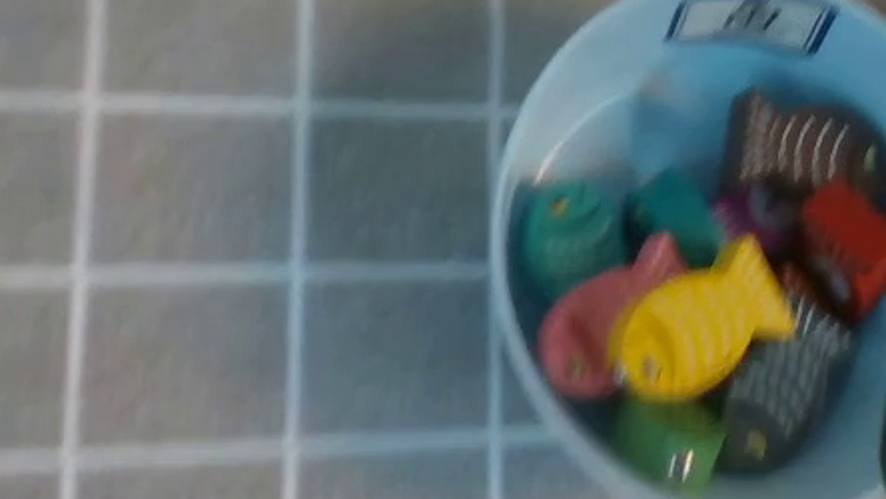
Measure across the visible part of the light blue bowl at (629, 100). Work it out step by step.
Physical size ≈ 12.2 cm
Edge pixels: (587, 472), (878, 16)
Apparent size = √((878 - 587)² + (472 - 16)²) = 541 px
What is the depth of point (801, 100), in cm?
31.1
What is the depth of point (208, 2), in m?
0.31
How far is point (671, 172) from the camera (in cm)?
30.5
